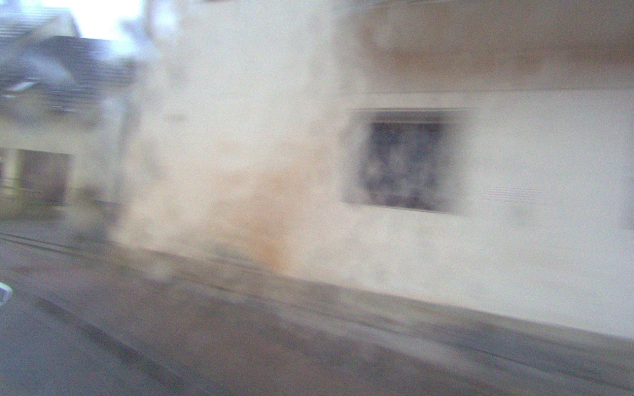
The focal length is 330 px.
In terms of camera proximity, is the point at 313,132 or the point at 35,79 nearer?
the point at 313,132

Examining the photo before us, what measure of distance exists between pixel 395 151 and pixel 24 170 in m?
13.7

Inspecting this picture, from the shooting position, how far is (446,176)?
4147mm

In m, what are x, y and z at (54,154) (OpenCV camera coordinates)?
(-9.36, -1.78, 11.54)

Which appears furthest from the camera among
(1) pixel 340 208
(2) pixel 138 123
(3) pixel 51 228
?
(3) pixel 51 228

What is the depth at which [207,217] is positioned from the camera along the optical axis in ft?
16.2

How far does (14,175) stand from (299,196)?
42.2ft

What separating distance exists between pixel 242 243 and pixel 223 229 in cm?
40

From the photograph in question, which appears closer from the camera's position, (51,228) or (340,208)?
(340,208)

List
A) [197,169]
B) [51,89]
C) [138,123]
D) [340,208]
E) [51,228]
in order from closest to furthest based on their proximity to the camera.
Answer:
[340,208] → [197,169] → [138,123] → [51,228] → [51,89]

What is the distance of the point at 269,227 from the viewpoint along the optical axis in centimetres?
456

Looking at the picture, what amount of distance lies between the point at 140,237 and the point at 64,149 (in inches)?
341

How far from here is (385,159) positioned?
444 centimetres

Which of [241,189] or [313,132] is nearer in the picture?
[313,132]

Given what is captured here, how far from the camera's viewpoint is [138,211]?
17.7 feet

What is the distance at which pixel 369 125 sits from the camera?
4.43 meters

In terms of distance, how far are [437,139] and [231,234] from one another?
3.14 meters

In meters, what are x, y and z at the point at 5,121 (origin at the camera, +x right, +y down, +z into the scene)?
(-11.16, -2.91, 11.62)

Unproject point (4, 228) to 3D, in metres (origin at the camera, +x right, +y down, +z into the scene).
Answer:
(-7.29, 0.47, 7.57)

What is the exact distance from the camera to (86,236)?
604 cm

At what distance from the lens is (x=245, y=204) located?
475 centimetres

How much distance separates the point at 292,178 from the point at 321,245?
97 cm

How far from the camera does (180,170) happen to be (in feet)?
16.9
